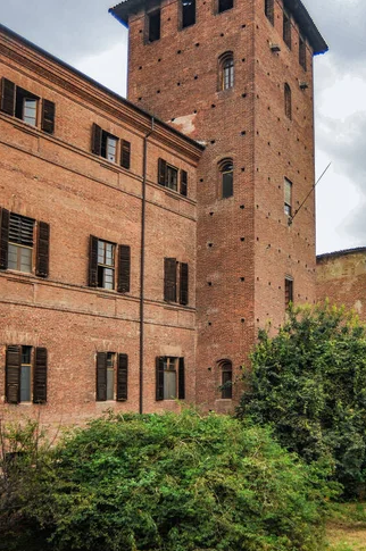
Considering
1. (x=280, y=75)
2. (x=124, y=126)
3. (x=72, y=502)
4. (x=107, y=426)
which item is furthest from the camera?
(x=280, y=75)

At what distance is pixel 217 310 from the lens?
74.0 feet

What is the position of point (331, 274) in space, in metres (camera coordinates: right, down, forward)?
(8.57, -0.07, 34.57)

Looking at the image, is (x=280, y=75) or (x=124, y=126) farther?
(x=280, y=75)

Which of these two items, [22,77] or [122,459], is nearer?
[122,459]

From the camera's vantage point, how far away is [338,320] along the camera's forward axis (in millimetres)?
20503

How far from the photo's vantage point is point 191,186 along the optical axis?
939 inches

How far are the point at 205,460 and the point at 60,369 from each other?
635 cm

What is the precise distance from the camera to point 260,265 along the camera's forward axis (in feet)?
74.1

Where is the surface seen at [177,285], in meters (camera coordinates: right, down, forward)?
(-0.19, 0.37, 22.31)

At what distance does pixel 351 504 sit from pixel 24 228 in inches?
463

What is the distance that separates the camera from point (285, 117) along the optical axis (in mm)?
25827

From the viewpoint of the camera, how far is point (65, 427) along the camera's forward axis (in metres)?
15.2

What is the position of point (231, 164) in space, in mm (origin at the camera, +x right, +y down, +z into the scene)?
(1912, -4409, 23605)

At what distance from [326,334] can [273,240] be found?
204 inches

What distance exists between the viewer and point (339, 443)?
669 inches

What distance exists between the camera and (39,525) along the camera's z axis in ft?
39.6

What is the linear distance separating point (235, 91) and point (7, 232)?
1202 cm

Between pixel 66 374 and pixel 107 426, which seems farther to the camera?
pixel 66 374

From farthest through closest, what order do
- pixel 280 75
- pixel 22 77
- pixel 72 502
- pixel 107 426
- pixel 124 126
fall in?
1. pixel 280 75
2. pixel 124 126
3. pixel 22 77
4. pixel 107 426
5. pixel 72 502

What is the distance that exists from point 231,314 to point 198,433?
30.7 ft

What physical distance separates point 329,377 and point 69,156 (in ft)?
34.6

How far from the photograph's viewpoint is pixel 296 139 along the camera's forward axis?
26.6m
